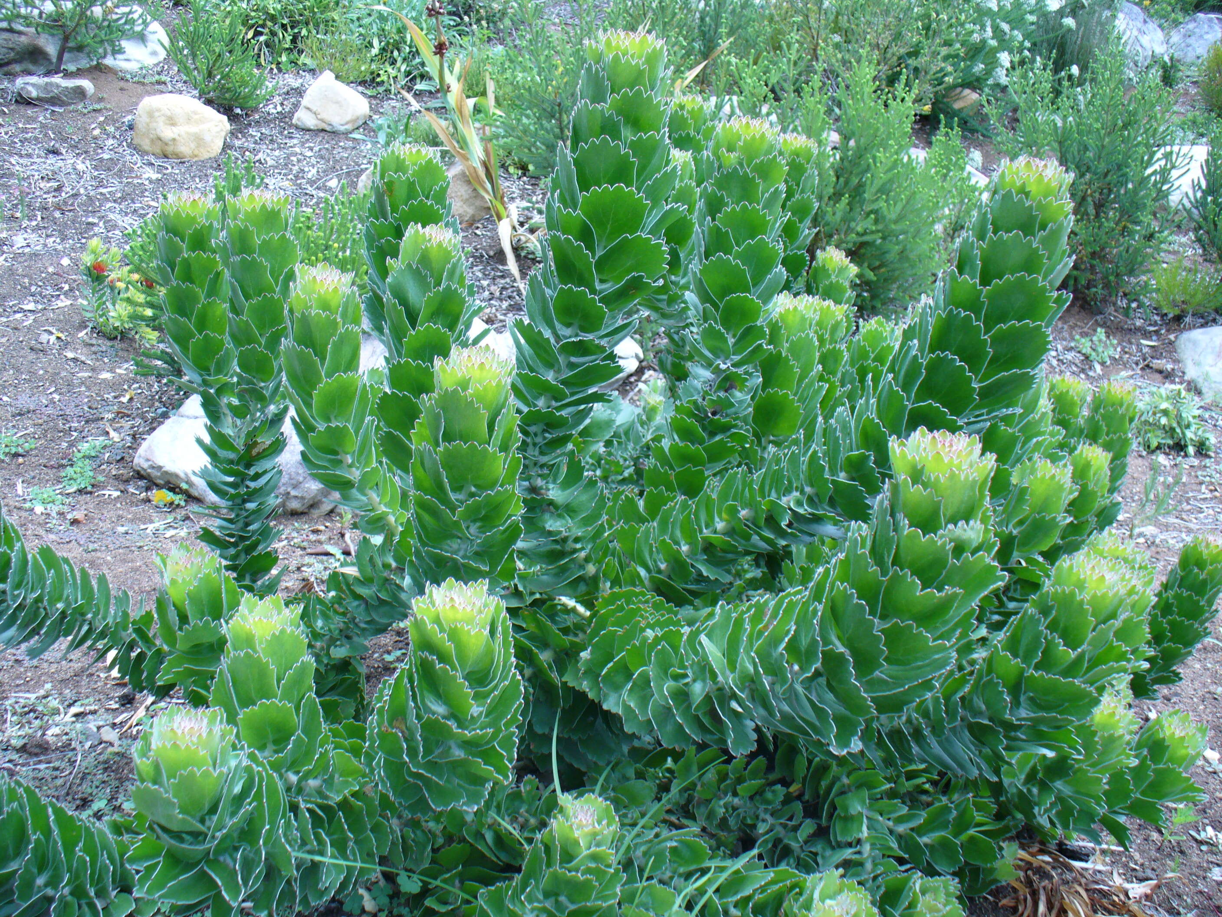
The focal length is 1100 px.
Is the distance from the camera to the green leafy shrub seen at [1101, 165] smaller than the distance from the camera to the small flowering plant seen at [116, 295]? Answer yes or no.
no
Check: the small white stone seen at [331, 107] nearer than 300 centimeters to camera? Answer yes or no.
yes
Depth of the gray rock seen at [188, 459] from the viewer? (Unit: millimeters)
1264 millimeters
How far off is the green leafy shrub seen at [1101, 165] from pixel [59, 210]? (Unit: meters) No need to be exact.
1.78 meters
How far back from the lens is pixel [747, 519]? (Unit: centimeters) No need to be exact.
76 centimeters
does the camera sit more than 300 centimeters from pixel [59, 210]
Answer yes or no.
no
